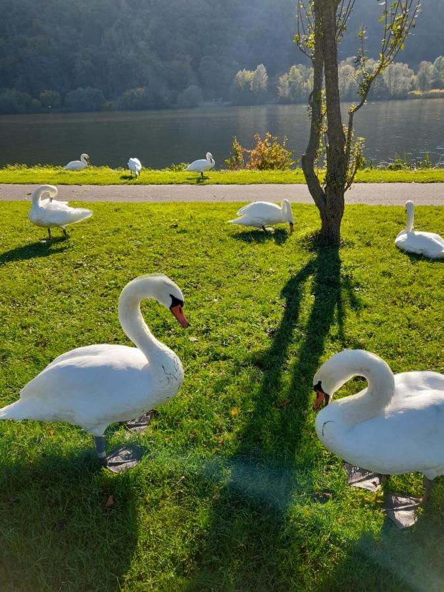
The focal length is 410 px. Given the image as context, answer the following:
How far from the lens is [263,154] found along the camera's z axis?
1930 cm

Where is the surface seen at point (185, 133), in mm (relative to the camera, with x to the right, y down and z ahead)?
(-3969, -17786, 44594)

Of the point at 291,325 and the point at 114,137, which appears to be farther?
the point at 114,137

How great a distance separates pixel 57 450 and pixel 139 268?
158 inches

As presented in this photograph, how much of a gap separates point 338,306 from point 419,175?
33.5 ft

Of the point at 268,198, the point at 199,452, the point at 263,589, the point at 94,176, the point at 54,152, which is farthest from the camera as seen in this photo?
the point at 54,152

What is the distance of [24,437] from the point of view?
371 cm

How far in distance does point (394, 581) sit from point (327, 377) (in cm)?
132

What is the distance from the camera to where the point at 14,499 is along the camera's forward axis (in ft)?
10.3

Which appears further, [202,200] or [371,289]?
[202,200]

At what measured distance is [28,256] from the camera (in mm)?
7781

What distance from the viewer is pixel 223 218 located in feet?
31.7

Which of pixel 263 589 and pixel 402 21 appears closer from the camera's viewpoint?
pixel 263 589

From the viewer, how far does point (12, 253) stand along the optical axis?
7.95 metres

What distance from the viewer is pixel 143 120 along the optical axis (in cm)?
6259

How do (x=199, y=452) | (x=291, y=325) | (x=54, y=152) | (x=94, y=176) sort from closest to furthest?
(x=199, y=452) < (x=291, y=325) < (x=94, y=176) < (x=54, y=152)

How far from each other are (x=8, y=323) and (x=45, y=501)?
3.15m

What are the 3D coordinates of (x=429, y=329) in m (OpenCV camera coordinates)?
(2.59, 0.41, 5.07)

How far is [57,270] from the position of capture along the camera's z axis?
718 cm

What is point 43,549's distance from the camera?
2.79 meters

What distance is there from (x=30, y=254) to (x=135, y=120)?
63930mm

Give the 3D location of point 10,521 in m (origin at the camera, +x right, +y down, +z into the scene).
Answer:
(-1.54, 1.64, 2.96)

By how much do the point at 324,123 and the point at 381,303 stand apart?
12.3ft
